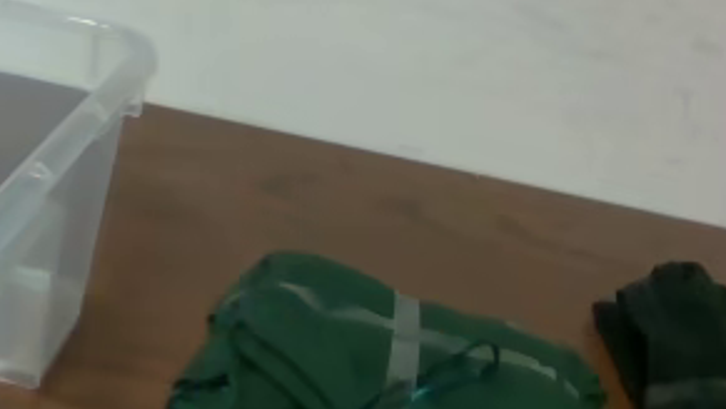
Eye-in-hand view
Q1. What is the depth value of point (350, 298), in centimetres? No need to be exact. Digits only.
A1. 38

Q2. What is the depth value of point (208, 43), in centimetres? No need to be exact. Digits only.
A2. 59

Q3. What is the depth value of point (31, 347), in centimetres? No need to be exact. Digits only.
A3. 31

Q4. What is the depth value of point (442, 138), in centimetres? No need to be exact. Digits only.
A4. 63

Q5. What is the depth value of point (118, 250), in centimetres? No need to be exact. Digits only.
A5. 43

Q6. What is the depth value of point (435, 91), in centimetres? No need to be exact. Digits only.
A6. 61

